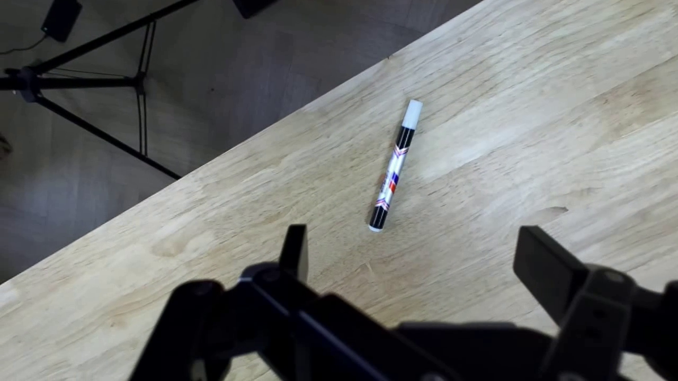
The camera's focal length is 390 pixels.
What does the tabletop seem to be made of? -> It seems to be made of wood.
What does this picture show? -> A robot gripper's open black fingers are above a light tabletop with a single marker lying on it, and part of a dark stand is visible on the floor beyond.
Assess if point (59, 217) is at a larger distance from the camera than point (409, 111). -> yes
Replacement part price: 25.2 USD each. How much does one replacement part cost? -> One replacement part costs 25.2 USD.
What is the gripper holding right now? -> Nothing
From the camera's point of view, which is nearer: the white cap at pixel (412, 114) or point (41, 134)? -> white cap at pixel (412, 114)
Can you tell if point (619, 60) is more than 900 mm away from the camera? -> no
